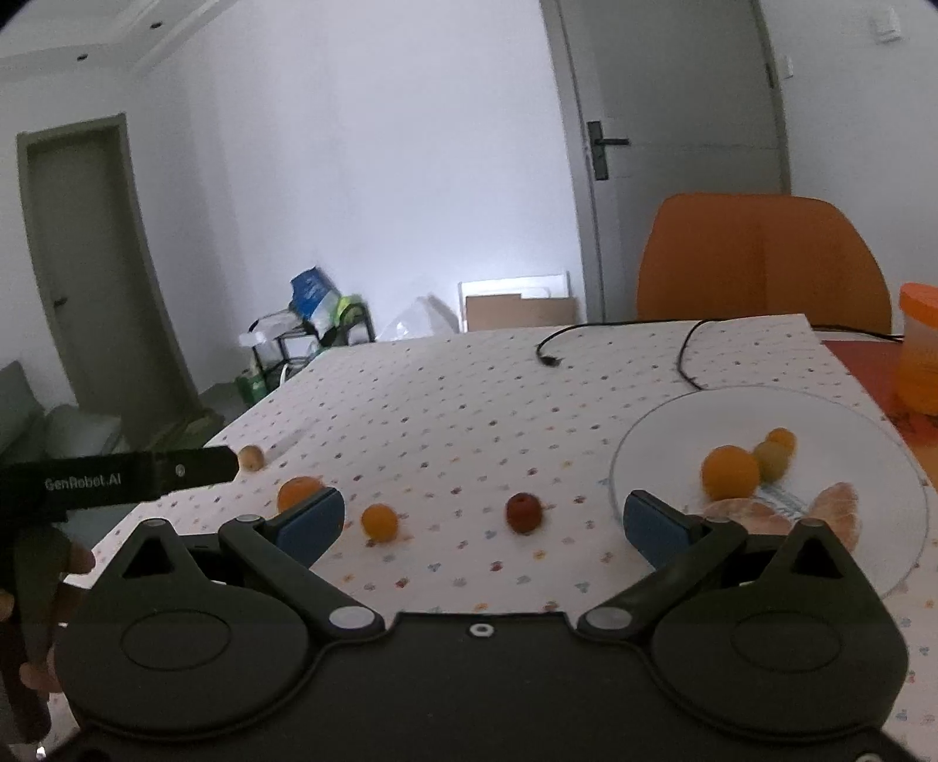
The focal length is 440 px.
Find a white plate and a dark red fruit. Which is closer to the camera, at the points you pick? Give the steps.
White plate: pixel (692, 422), depth ≈ 28.2 cm
Dark red fruit: pixel (523, 512), depth ≈ 25.6 cm
Depths: 25.6 < 28.2
Answer: dark red fruit
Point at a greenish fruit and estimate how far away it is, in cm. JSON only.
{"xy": [772, 461], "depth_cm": 23.4}
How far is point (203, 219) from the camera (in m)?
1.97
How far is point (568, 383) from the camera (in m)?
0.43
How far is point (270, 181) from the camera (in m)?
1.79
